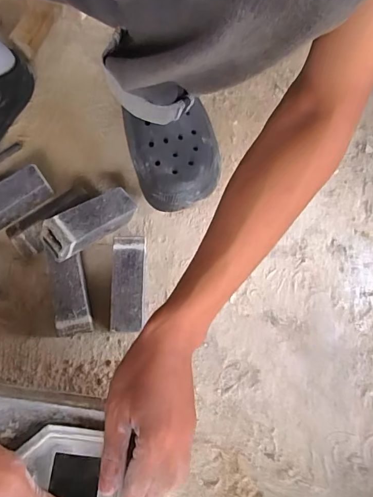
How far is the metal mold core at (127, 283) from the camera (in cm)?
47.7
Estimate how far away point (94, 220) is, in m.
0.451
